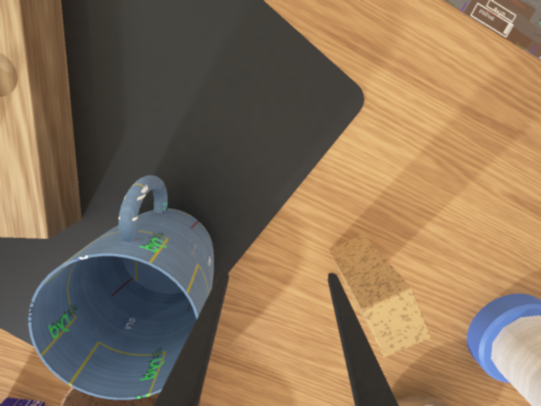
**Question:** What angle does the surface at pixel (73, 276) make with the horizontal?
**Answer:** 89 degrees.

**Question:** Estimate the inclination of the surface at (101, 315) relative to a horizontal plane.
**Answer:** 88 degrees.

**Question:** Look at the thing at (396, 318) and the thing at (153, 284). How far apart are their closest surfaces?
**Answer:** 0.100 meters.

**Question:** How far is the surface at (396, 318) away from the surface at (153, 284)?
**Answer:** 0.209 meters.

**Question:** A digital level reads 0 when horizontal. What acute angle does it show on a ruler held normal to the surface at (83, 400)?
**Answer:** 5 degrees.

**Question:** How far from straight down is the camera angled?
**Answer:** 15 degrees.

